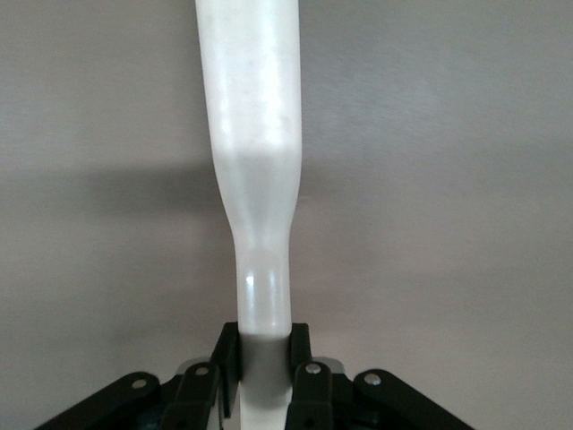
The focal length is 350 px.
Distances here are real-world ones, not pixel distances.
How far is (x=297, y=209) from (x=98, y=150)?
0.382ft

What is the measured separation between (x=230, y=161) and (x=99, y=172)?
0.329 ft

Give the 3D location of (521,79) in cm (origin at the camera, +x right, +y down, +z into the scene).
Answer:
(12.6, -7.4, 18.6)

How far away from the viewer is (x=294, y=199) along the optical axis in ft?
0.498

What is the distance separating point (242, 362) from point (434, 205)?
135mm

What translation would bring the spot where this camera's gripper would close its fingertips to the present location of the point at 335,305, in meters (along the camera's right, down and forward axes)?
(0.039, -0.006, 0.048)

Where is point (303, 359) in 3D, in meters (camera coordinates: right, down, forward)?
(0.006, 0.052, 0.126)

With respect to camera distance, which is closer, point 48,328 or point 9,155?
point 9,155

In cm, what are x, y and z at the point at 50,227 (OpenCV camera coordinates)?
(-14.0, 0.7, 20.2)

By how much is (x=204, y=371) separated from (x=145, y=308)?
11.4cm

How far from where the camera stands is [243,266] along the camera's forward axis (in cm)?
14.9

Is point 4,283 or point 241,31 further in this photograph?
point 4,283

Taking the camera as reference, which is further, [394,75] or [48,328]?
[48,328]

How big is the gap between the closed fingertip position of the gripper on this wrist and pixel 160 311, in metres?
0.084

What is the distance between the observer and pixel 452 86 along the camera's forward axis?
18.6 cm

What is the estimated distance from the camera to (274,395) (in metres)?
0.147

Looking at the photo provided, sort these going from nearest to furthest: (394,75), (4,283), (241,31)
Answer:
(241,31), (394,75), (4,283)

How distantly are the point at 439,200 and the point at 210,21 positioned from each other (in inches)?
5.89

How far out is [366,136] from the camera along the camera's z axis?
0.629ft

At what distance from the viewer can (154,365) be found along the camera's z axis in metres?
0.221

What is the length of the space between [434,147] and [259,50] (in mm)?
114

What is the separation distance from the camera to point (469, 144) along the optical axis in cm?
19.3

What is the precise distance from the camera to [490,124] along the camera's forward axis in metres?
0.191

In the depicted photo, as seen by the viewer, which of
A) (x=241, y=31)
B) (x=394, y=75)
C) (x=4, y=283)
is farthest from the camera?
(x=4, y=283)

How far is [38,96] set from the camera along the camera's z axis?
18.7 centimetres

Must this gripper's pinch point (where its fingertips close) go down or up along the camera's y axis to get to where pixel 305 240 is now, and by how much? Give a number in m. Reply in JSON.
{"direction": "up", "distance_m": 0.046}

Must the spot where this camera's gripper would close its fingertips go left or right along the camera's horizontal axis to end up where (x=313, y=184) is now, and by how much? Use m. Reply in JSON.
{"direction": "right", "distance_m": 0.025}
